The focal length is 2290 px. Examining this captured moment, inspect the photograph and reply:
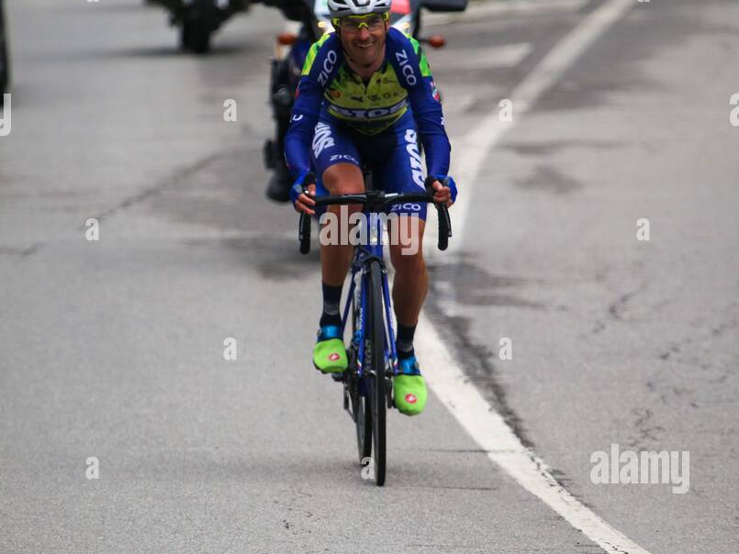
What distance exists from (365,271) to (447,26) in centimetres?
1485

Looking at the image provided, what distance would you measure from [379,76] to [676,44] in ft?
42.3

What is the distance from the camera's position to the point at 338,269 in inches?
355

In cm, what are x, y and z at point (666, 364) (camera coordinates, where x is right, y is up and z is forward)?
(142, -42, 1100)

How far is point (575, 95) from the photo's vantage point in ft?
63.1

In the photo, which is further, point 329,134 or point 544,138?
point 544,138

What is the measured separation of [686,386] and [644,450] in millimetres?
1296

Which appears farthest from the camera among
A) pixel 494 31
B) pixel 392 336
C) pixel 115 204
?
pixel 494 31

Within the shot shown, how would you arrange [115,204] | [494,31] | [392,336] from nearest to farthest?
[392,336] < [115,204] < [494,31]

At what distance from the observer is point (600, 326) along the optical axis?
1183 centimetres

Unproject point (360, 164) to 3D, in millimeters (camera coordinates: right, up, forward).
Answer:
(-37, 452, 9226)

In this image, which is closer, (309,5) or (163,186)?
(309,5)

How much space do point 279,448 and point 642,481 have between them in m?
1.48

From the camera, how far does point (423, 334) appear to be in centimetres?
1162

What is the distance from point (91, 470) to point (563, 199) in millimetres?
6787

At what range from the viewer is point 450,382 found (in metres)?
10.6

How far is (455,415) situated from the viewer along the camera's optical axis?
394 inches

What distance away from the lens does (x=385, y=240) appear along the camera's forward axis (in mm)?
9008

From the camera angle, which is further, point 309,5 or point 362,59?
point 309,5

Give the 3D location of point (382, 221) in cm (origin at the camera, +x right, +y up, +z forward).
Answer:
(5, 22, 893)

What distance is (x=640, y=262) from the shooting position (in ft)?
43.6

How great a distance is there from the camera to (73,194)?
15.4m

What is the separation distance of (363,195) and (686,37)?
13737 millimetres
